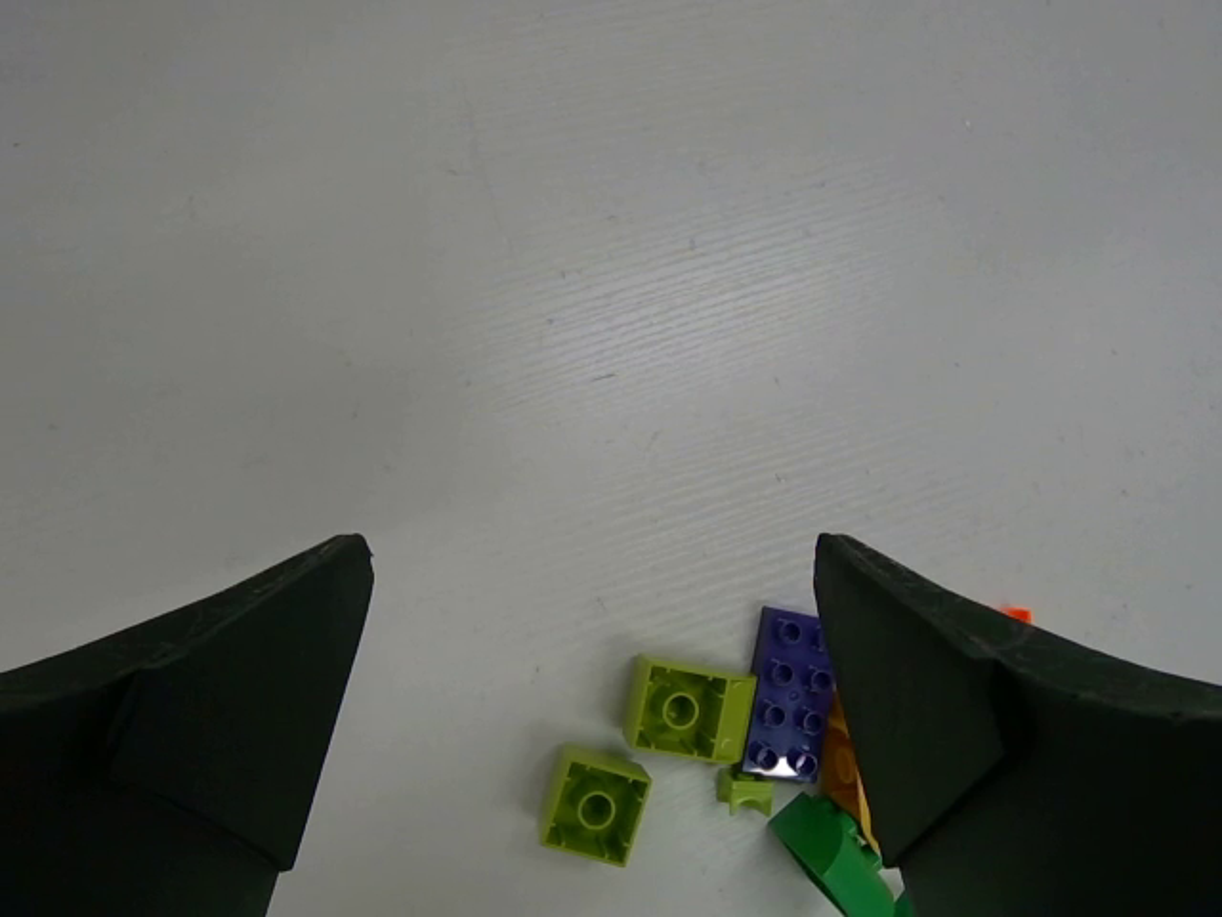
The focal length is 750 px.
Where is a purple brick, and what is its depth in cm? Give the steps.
Location: (791, 663)
Opposite edges: (783, 779), (799, 613)
Size in the image = sqrt((799 - 783)**2 + (779 - 613)**2) = 167 px
Actual size ~ 6.3 cm
Depth = focal length * actual size / size in the image = 750 * 6.3 / 167 = 28.3 cm
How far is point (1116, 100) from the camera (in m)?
0.35
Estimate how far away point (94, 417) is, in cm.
26.0
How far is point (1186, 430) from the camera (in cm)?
34.1
